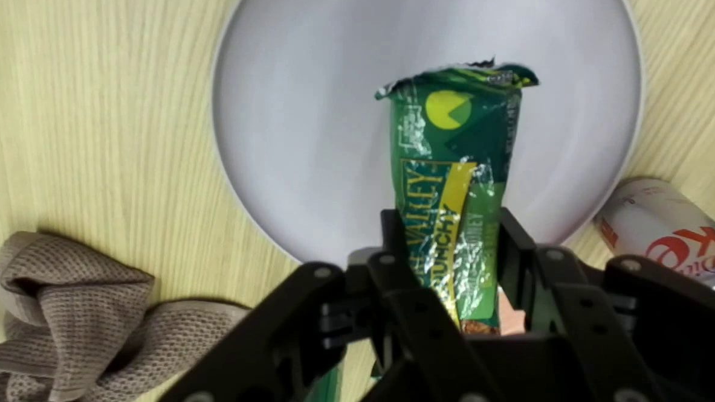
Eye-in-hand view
[request] Can you tell me which is farther away, the spot at 498,155 or the crumpled taupe textured cloth located at 95,315?
[reply] The crumpled taupe textured cloth located at 95,315.
[request] Which is further off, the green plastic-wrapped rectangular bar located at 452,195 or the spot at 170,113?
[reply] The spot at 170,113.
[request] In three-dimensional space, how far apart are the crumpled taupe textured cloth located at 95,315 and the green plastic-wrapped rectangular bar located at 452,195?
[reply] 12.4 inches.
[request] please estimate depth for the spot at 57,276
[reply] 13.6 inches.
[request] What is the depth value of the spot at 161,64?
[reply] 11.1 inches.
[request] Which object has the greater depth, the spot at 196,203 or the spot at 269,369?
[reply] The spot at 196,203.
[request] Can you measure the spot at 57,276 to the spot at 170,113?
[reply] 6.5 inches.
[request] distance camera the spot at 52,149
[reply] 12.6 inches.
